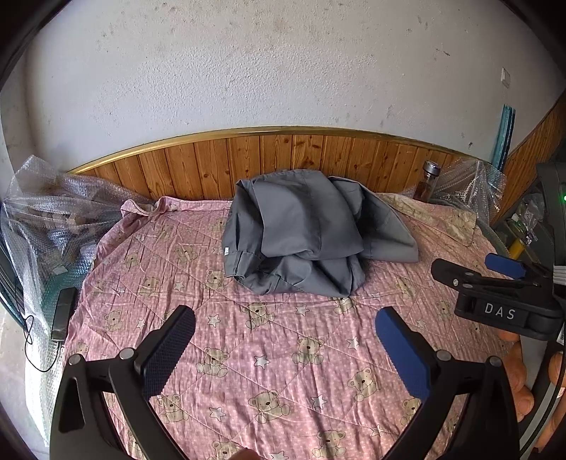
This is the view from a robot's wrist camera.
From this vantage point, how far off is the spot at pixel <282, 394>?
301 mm

The spot at pixel <339, 303> — depth?
427 mm

Please identify which of the spot at pixel <195, 114> and the spot at pixel <349, 408> is nearest the camera.
the spot at pixel <349, 408>

So which is further, the spot at pixel <328, 420> or the spot at pixel <230, 293>?
the spot at pixel <230, 293>

Based on this photo, what's the distance between the spot at pixel <195, 114> and the spot at pixel <349, 408>?
717 mm

